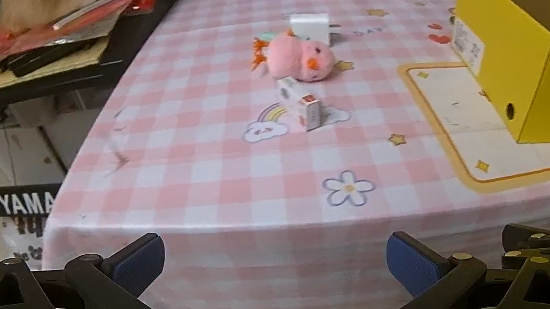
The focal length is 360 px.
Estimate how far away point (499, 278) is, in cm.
8.1
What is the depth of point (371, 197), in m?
0.280
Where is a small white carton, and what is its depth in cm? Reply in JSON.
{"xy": [302, 102], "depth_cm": 33.3}
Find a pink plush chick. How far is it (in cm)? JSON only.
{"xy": [299, 57], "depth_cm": 38.8}
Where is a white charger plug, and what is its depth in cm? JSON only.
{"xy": [313, 27], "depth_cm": 45.5}
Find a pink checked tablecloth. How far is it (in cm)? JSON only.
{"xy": [203, 174], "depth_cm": 31.5}
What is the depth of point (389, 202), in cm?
27.6
